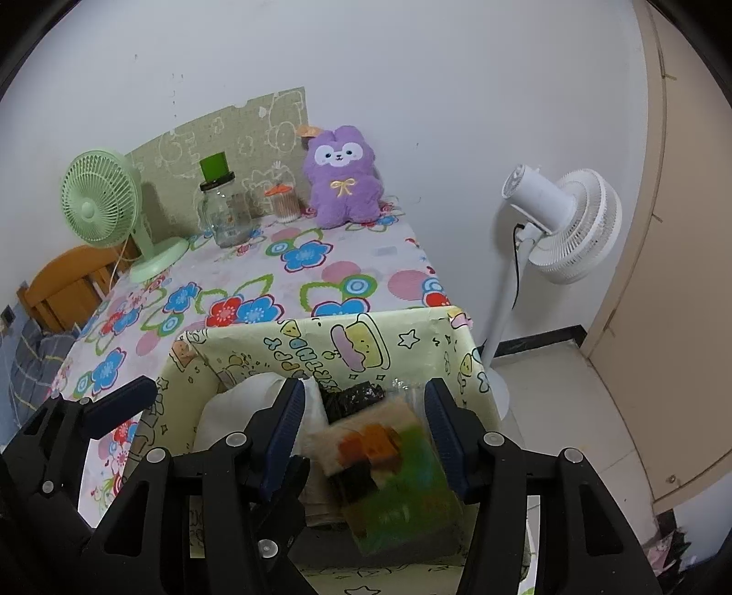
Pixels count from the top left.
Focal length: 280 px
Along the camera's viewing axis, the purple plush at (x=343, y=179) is 46 cm out.
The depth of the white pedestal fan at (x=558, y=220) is 47 cm.
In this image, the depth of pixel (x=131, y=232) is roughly 40 cm.
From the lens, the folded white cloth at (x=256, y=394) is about 14 cm away.
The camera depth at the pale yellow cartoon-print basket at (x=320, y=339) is 17 cm.
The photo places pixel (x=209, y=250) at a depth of 52 cm.
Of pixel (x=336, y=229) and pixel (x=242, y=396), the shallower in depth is pixel (x=242, y=396).
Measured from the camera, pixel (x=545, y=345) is 112 cm away.
